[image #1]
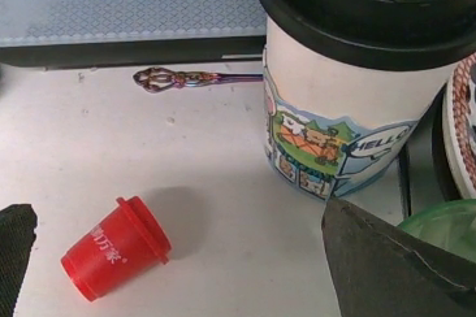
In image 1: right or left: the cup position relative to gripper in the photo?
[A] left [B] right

A

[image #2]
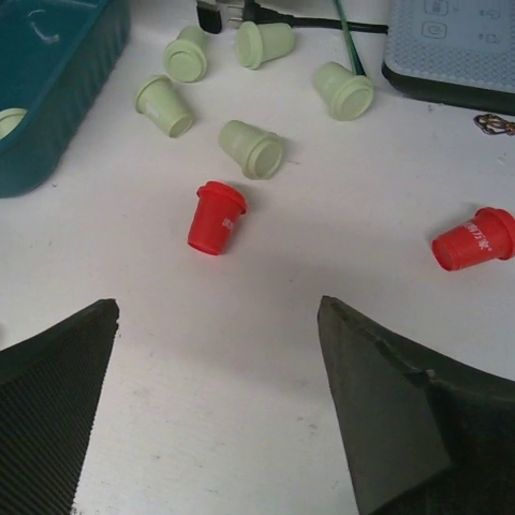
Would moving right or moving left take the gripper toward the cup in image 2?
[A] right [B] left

A

